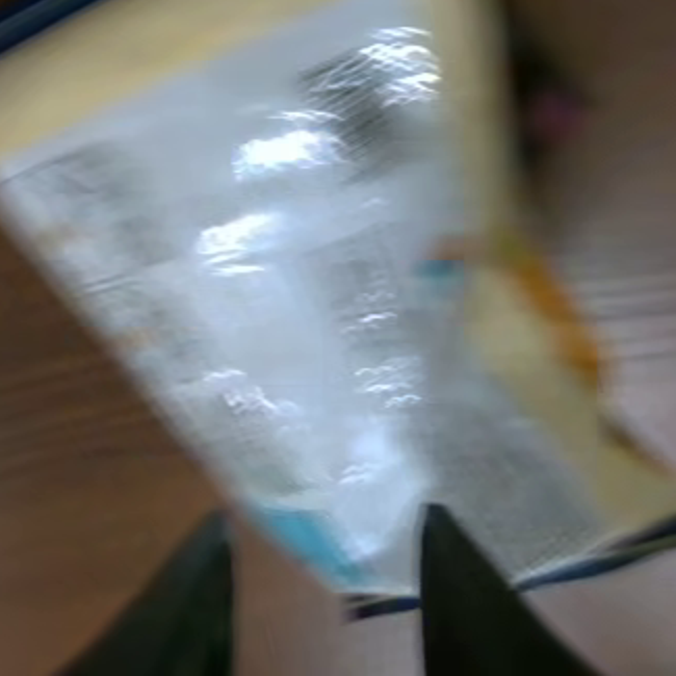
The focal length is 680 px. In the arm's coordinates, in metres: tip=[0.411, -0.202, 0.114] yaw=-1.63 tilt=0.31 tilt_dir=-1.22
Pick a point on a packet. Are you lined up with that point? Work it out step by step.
Packet: at (217, 121)
Going straight down, the gripper lands at: (218, 287)
Gap right in the picture ~ -0.003 m
Gap up in the picture ~ 0.052 m
Picture right, in the arm's axes = (cos(yaw), sin(yaw)) = (cos(-1.63), sin(-1.63)) = (-0.059, -0.998)
Picture up, in the arm's axes = (-sin(yaw), cos(yaw)) = (0.998, -0.059)
Move = gap right * picture right + gap up * picture up = -0.003 * (-0.059, -0.998) + 0.052 * (0.998, -0.059) = (0.052, 0.000) m
Goal = tip + move = (0.411, -0.202) + (0.052, 0.000) = (0.463, -0.202) m
Length of the move = sqrt(0.052**2 + 0.000**2) = 0.052 m
Lined up (within 0.02 m)? 0.052 >= 0.02, so no
